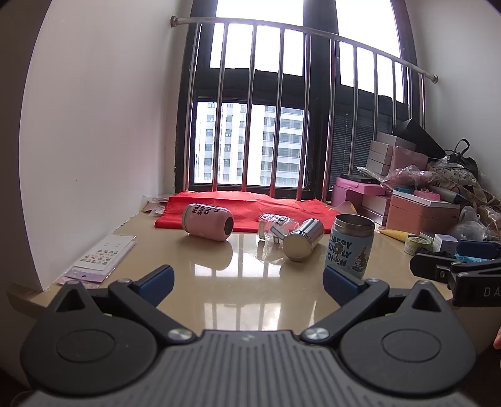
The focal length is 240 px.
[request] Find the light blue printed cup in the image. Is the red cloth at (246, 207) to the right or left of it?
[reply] left
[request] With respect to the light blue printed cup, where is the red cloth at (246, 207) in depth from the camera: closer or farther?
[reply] farther
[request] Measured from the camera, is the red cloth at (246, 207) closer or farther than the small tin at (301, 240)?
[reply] farther
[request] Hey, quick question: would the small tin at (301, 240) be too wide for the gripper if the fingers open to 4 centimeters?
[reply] yes
